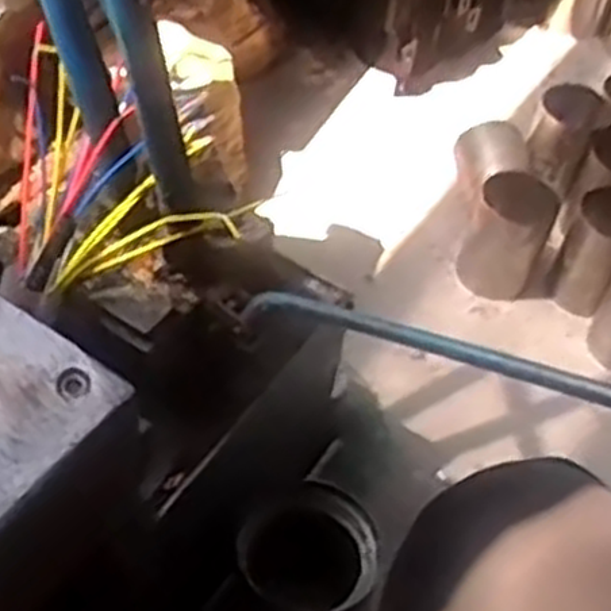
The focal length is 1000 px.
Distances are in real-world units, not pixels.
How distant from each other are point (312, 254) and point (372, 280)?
9.1 centimetres

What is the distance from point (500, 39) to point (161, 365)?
3.416 ft

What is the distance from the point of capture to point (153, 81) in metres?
0.648

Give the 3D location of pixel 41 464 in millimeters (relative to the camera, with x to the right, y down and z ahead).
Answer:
(-141, 85, 526)

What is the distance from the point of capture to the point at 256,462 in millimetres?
872

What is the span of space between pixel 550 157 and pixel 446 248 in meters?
0.175

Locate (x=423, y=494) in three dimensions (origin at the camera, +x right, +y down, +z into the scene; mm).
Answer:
(121, 194, 1036)

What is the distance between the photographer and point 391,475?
1.034 m

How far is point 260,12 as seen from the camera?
4.556ft

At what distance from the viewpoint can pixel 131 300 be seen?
714 mm

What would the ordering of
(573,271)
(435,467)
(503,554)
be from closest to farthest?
(503,554) → (435,467) → (573,271)

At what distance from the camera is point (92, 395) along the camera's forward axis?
559 mm

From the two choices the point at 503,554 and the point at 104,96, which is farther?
the point at 104,96

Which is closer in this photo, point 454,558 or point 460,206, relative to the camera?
point 454,558

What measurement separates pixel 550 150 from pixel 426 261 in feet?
0.761

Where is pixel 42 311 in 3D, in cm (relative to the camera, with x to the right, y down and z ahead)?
(-18.1, 0.4, 68.2)

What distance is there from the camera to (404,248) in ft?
4.029

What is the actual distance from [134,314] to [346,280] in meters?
0.578

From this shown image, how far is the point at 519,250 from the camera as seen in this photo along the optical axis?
46.22 inches

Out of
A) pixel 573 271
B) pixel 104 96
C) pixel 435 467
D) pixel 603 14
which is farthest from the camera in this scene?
pixel 603 14

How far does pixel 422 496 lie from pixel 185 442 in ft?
1.220

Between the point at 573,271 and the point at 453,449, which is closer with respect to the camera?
the point at 453,449

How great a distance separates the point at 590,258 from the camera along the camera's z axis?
118.1 cm
